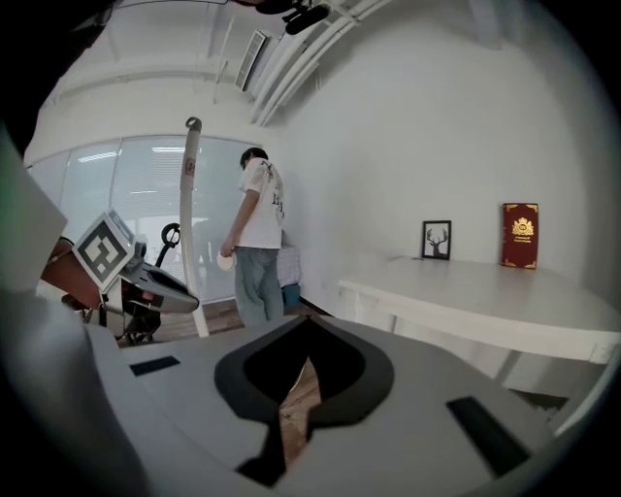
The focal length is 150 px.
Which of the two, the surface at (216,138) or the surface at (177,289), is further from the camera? surface at (216,138)
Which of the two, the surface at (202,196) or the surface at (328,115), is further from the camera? surface at (202,196)
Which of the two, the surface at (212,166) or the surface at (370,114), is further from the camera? surface at (212,166)
